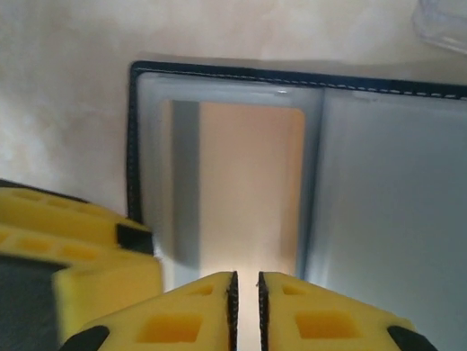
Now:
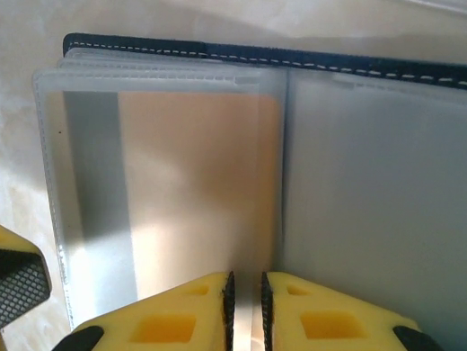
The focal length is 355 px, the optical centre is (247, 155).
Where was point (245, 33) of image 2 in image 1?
[307, 64]
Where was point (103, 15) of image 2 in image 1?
[178, 39]
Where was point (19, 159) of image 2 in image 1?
[77, 159]
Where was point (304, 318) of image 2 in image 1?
on the gripper
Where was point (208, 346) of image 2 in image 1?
on the gripper
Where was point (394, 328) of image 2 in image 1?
on the gripper
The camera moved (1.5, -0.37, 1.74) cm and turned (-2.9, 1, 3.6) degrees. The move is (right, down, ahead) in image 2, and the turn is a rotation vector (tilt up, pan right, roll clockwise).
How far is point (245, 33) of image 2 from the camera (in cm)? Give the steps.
Same point in image 1: (307, 64)
Lens distortion: small
Without the rotation = (307, 64) rotated by (2.9, -1, -3.6) degrees = (295, 41)
Parallax in x = 295 - 245 = 50 px
Pixels from centre = 295 - 247 = 48 px
Depth = (focal length * move right - pixels from centre * move ahead) / parallax = (355 * 1.5 - 48 * 1.74) / 50 = (532.5 - 83.52) / 50 = 448.98 / 50 = 9.0 cm
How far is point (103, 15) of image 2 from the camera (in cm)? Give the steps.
Same point in image 1: (178, 39)
Lens distortion: small
Without the rotation = (178, 39) rotated by (2.9, -1, -3.6) degrees = (162, 23)
Parallax in x = 162 - 103 = 59 px
Pixels from centre = 162 - 247 = -85 px
Depth = (focal length * move right - pixels from centre * move ahead) / parallax = (355 * 1.5 - (-85) * 1.74) / 59 = (532.5 - (-147.9)) / 59 = 680.4 / 59 = 11.5 cm
